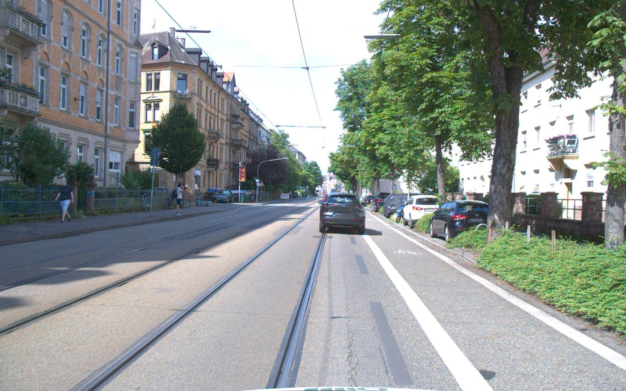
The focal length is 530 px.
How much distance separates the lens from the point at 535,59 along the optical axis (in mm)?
12990

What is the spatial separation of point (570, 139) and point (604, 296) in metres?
27.9

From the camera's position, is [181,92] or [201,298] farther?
[181,92]

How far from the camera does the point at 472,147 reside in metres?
21.2

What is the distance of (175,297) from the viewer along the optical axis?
7.44m

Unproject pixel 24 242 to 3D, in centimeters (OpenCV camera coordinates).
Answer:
(-837, 137, 1500)

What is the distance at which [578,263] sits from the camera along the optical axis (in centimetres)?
817

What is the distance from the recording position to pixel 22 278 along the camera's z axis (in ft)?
28.1

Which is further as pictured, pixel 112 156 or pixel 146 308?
pixel 112 156

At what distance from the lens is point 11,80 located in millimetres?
26405

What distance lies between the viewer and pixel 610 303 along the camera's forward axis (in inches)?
271

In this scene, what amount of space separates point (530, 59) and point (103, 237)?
525 inches

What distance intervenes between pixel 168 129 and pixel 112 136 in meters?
7.52

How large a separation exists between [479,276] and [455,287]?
1.65m

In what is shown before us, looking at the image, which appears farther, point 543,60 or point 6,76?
point 6,76

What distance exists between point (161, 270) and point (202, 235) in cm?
773

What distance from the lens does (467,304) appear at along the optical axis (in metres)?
7.59

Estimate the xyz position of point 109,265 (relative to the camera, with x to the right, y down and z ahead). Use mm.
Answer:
(-4069, 1350, 10253)

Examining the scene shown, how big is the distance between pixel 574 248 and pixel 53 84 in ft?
103

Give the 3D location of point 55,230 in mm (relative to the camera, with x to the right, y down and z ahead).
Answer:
(-8791, 1226, 17659)

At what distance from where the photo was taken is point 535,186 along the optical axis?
38.8 meters

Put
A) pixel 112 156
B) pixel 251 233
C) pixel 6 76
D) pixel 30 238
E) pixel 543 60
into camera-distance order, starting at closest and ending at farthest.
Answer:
1. pixel 543 60
2. pixel 30 238
3. pixel 251 233
4. pixel 6 76
5. pixel 112 156

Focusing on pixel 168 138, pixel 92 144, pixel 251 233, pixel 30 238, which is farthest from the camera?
pixel 168 138
